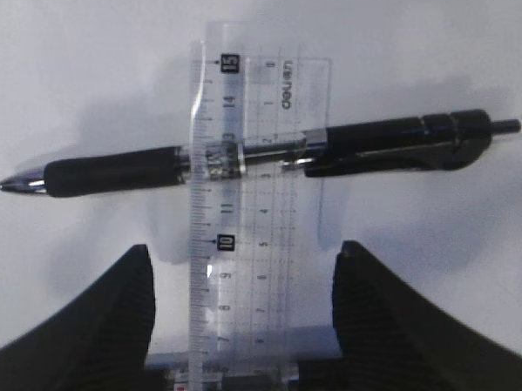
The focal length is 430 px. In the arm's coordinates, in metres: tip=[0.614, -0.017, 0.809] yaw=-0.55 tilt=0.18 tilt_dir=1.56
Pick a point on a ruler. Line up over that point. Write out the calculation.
Ruler: at (248, 233)
Going straight down, the gripper lands at: (243, 236)
Offset right in the image ≈ 0.002 m
Offset up in the image ≈ 0.001 m
Image right, in the arm's axes = (cos(yaw), sin(yaw)) = (cos(-0.55), sin(-0.55)) = (0.853, -0.523)
Image up, in the arm's axes = (-sin(yaw), cos(yaw)) = (0.523, 0.853)
Move = offset right × image right + offset up × image up = 0.002 × (0.853, -0.523) + 0.001 × (0.523, 0.853) = (0.002, 0.000) m
New position = tip + move = (0.614, -0.017) + (0.002, 0.000) = (0.616, -0.017) m
Distance to move = √(0.002² + 0.000²) = 0.002 m
Lined up to begin with (within 0.02 m)? 0.002 < 0.02, so yes
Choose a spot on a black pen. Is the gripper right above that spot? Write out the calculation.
Black pen: at (252, 158)
Going straight down, the gripper lands at: (243, 236)
Offset right in the image ≈ 0.002 m
Offset up in the image ≈ 0.027 m
Image right, in the arm's axes = (cos(yaw), sin(yaw)) = (cos(-0.55), sin(-0.55)) = (0.853, -0.523)
Image up, in the arm's axes = (-sin(yaw), cos(yaw)) = (0.523, 0.853)
Move = offset right × image right + offset up × image up = 0.002 × (0.853, -0.523) + 0.027 × (0.523, 0.853) = (0.016, 0.022) m
New position = tip + move = (0.614, -0.017) + (0.016, 0.022) = (0.630, 0.005) m
Distance to move = √(0.016² + 0.022²) = 0.027 m
Lined up (within 0.02 m)? 0.027 ≥ 0.02, so no
